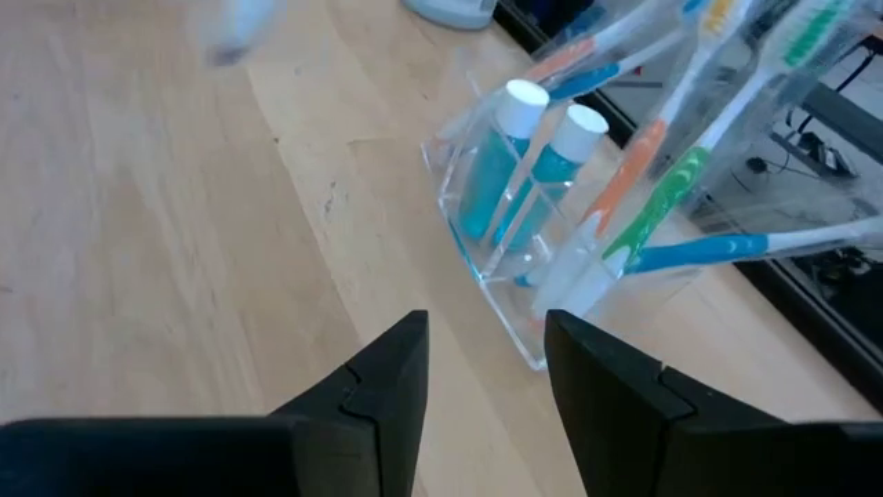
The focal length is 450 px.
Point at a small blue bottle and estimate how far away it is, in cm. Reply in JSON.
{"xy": [519, 111], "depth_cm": 21.3}
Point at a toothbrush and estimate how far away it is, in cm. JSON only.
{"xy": [802, 33], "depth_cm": 14.8}
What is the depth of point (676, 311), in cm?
29.3
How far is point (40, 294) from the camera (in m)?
0.182
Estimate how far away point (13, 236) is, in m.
0.193
